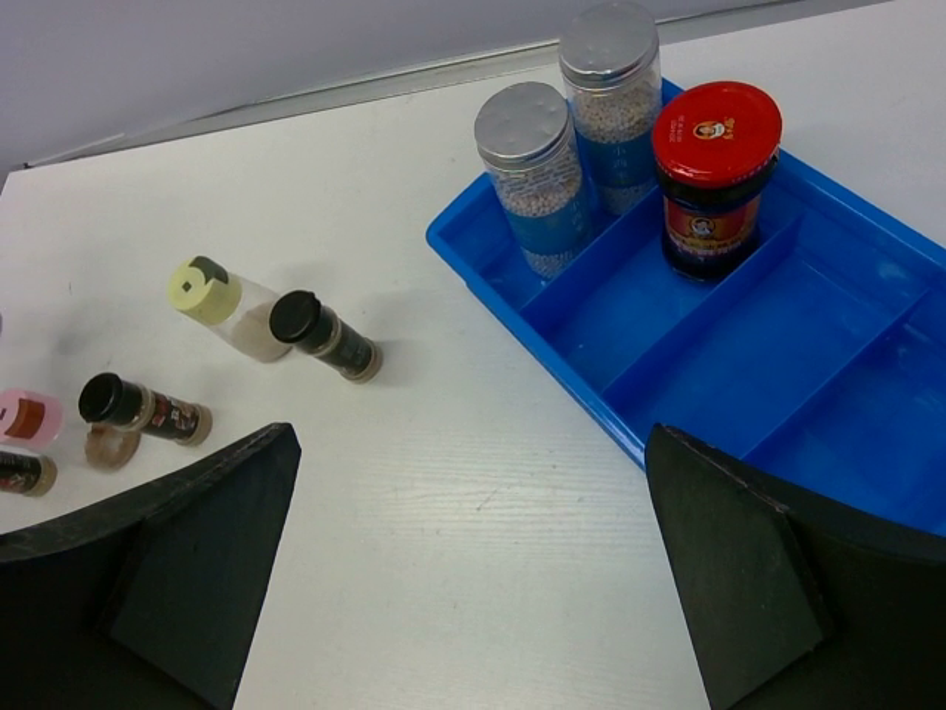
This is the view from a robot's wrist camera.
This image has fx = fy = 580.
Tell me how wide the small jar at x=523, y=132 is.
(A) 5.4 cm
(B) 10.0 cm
(A)
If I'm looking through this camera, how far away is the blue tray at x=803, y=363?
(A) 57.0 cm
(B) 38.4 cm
(B)
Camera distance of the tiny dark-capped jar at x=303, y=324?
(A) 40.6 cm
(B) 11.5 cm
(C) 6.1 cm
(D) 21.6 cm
(A)
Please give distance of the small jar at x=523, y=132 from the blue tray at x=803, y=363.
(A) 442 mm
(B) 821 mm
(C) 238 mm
(C)
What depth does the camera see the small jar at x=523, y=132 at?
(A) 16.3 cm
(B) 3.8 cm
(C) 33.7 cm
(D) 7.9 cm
(C)
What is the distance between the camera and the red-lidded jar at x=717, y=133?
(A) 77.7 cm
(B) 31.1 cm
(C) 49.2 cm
(B)
